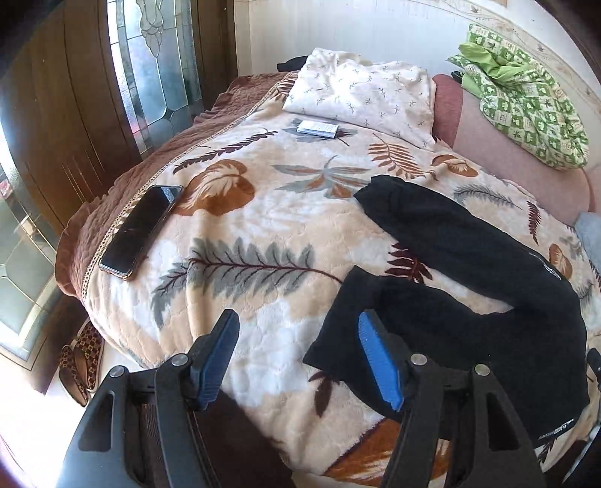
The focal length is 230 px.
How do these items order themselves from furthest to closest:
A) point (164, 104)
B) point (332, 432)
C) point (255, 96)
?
point (164, 104) > point (255, 96) > point (332, 432)

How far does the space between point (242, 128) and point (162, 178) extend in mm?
227

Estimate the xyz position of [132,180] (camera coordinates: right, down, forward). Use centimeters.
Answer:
(-32.3, -14.0, 34.5)

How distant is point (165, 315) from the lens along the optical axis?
8.09 inches

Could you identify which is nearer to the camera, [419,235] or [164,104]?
[419,235]

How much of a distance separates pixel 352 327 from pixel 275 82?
664 millimetres

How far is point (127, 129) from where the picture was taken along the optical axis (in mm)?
538

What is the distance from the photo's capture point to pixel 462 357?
167 millimetres

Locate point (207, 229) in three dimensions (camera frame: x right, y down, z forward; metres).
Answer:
(-0.106, -0.027, 0.252)

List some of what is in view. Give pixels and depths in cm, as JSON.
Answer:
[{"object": "phone", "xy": [139, 231], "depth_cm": 25.4}, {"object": "small booklet", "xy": [317, 128], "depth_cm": 44.8}, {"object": "bed", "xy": [263, 233], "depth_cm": 26.1}, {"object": "pillow", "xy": [361, 90], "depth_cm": 44.2}]

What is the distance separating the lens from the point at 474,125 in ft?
1.410

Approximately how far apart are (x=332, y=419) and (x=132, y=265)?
0.269 meters

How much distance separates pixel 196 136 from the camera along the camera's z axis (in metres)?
0.435

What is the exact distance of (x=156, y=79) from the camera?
1.769ft

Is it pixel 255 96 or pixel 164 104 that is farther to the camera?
pixel 164 104

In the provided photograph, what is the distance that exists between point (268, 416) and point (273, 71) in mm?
1230

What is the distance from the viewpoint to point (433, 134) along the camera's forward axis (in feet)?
1.679

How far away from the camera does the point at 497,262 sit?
0.250 metres
